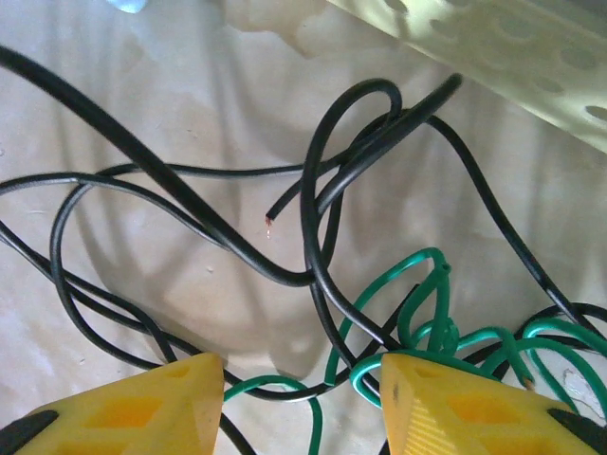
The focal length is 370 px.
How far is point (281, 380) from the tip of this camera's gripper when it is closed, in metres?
0.041

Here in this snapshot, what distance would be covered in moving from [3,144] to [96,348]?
9.3cm

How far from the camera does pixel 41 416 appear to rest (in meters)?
0.062

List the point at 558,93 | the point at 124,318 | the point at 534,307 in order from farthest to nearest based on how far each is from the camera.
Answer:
the point at 124,318 → the point at 534,307 → the point at 558,93

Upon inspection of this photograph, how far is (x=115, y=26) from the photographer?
14.2 cm

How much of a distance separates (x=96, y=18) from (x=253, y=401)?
0.157 metres

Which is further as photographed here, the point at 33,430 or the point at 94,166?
the point at 94,166

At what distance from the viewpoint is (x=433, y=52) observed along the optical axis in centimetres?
11.2

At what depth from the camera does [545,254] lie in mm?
113

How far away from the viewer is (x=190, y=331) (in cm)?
13.8

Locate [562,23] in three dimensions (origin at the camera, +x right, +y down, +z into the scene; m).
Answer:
(0.048, -0.039, 0.068)

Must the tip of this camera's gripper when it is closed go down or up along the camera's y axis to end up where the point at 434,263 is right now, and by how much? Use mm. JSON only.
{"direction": "up", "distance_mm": 26}

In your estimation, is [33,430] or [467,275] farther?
[467,275]

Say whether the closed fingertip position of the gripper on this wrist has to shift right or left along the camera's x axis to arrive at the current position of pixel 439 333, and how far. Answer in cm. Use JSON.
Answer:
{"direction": "right", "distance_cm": 3.3}

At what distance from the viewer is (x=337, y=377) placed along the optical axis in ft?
0.407

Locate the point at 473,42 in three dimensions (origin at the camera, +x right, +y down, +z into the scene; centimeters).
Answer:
(4.3, -4.8, 9.3)

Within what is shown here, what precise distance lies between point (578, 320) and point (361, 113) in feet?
0.298

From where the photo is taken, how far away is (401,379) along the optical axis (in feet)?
0.262

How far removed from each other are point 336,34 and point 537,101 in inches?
2.60

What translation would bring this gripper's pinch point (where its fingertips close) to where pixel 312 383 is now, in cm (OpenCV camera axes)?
(0.2, 1.7, 3.5)

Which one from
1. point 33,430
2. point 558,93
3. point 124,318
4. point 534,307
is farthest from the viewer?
point 124,318

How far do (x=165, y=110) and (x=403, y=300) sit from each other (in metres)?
0.109

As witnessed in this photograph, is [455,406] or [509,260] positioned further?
[509,260]

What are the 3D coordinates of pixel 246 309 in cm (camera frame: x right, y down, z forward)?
(-2.1, 2.8, 13.3)

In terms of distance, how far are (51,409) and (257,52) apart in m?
0.119

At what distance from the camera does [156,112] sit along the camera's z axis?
0.457 feet

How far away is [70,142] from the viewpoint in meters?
0.147
